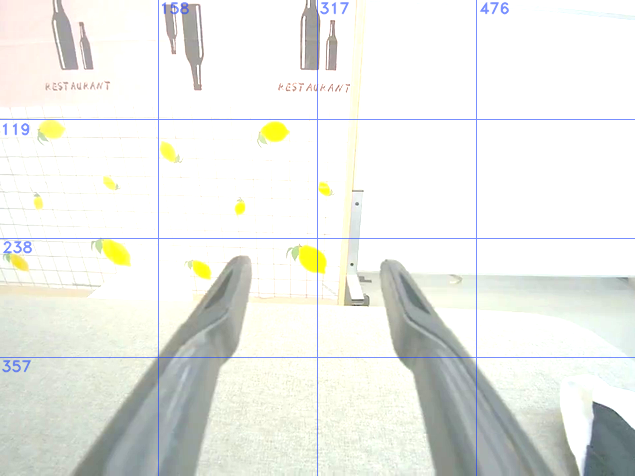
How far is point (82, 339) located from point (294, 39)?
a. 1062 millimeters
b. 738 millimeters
b. 738 millimeters
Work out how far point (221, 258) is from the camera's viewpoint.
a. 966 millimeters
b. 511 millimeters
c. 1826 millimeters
a. 966 millimeters
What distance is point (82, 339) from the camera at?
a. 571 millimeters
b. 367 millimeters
b. 367 millimeters
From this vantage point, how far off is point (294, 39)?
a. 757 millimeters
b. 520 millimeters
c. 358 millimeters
a. 757 millimeters
